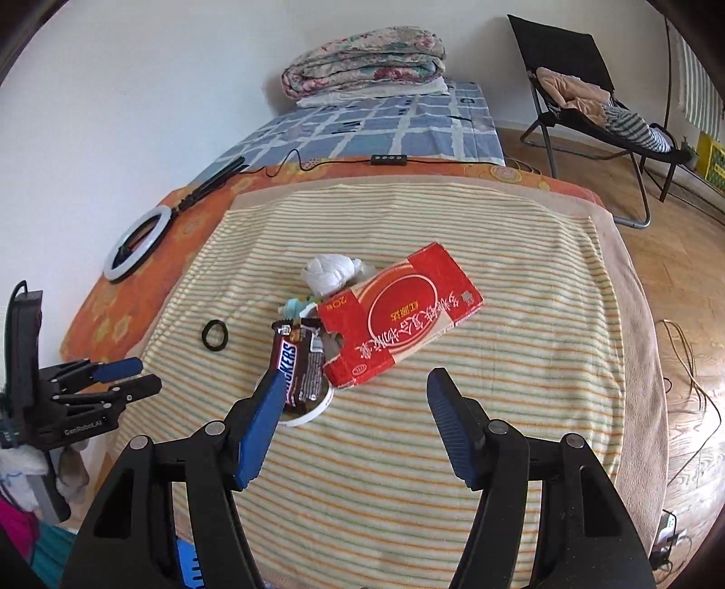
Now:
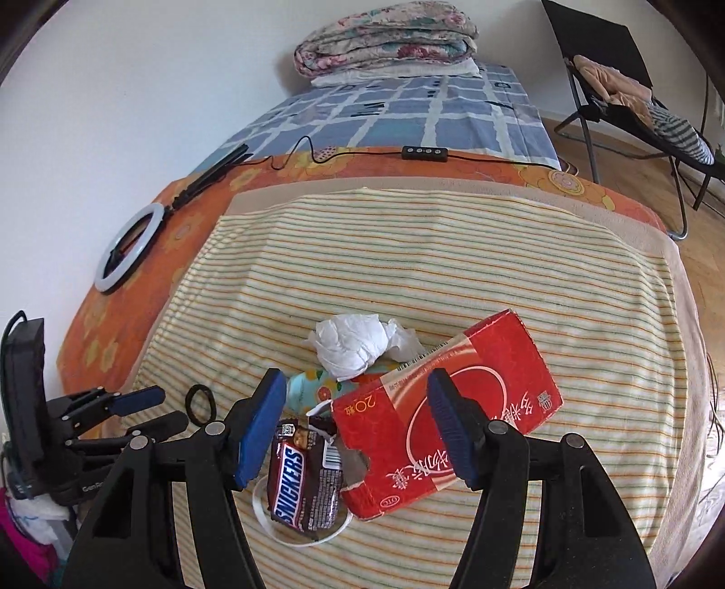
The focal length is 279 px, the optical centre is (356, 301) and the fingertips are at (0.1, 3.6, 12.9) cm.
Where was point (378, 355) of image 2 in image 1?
[348, 277]
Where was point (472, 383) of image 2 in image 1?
[411, 286]
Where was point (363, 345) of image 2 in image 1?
[338, 268]
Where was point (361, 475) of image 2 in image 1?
[338, 351]
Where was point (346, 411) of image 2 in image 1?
[326, 308]
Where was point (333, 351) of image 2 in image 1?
[318, 275]
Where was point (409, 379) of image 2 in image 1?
[368, 284]
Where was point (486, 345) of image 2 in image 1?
[420, 263]
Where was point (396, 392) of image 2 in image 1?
[360, 292]
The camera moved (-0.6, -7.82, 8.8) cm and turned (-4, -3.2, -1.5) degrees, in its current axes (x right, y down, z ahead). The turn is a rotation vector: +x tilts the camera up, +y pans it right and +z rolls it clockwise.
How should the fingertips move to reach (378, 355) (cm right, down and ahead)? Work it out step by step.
Match in image 1: (348, 277)
Lens distortion: small
Without the rotation = (348, 277) rotated by (4, 3.2, 1.5) degrees = (364, 257)
Parallax in y = 257 − 355 = -98 px
Pixels from centre = 257 − 301 = -44 px
Depth = (focal length × move down − pixels from centre × move ahead) / parallax = (279 × (-7.82) − (-44) × 8.8) / (-98) = (-2181.78 − (-387.2)) / (-98) = -1794.58 / (-98) = 18.3 cm
Right of the camera = (x − centre x) × depth / focal length = (378 − 356) × 18.3 / 279 = 1.4 cm
Down from the camera = (y − centre y) × depth / focal length = (355 − 301) × 18.3 / 279 = 3.5 cm
From the fingertips = (right, down, depth) − fingertips = (1.4, 3.5, 18.3) − (0.1, 3.6, 12.9) = (1.3, -0.1, 5.4) cm
Between the fingers? no
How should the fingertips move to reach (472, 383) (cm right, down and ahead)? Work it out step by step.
Match in image 1: (411, 286)
Lens distortion: too large to triangulate
Estimated depth ≈ 14.9 cm
Right of the camera ≈ 6.8 cm
Down from the camera ≈ 4.8 cm
From the fingertips = (right, down, depth) − fingertips = (6.8, 4.8, 14.9) − (0.1, 3.6, 12.9) = (6.7, 1.2, 2.0) cm
Between the fingers? no
